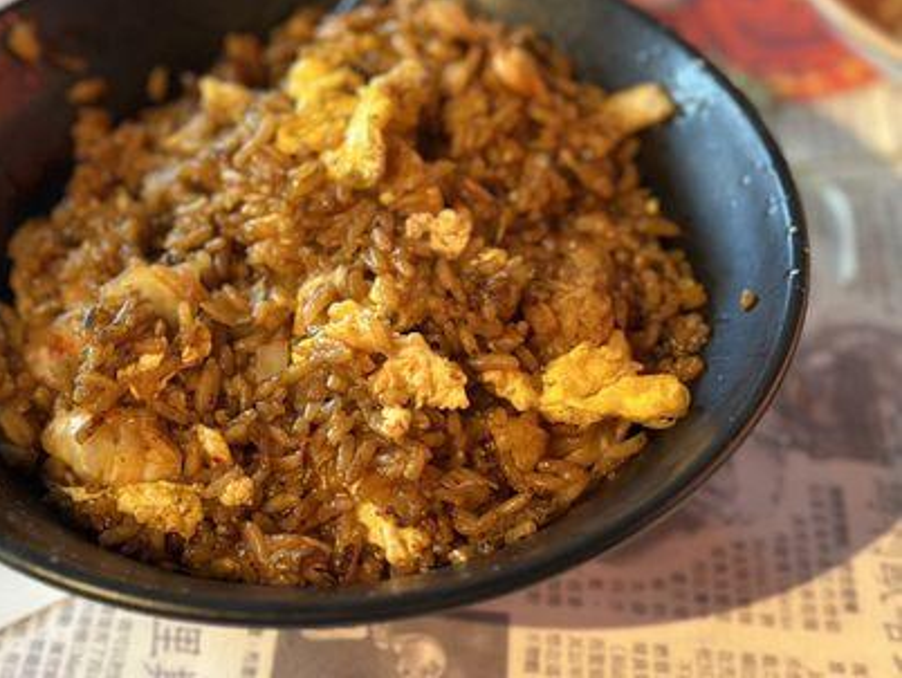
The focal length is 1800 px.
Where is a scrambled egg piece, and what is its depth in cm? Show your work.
Position in the image: (609, 389)
Endpoints: (541, 378), (689, 398)
Size in pixels = sqrt((689 - 541)^2 + (398 - 378)^2) = 149 px
Actual size: about 2.6 cm
Distance = focal length * actual size / size in pixels = 1800 * 2.6 / 149 = 31.4 cm
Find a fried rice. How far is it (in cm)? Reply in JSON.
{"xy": [346, 301], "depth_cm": 32.0}
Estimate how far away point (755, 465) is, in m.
0.365
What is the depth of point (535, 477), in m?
0.315
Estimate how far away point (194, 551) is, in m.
0.311
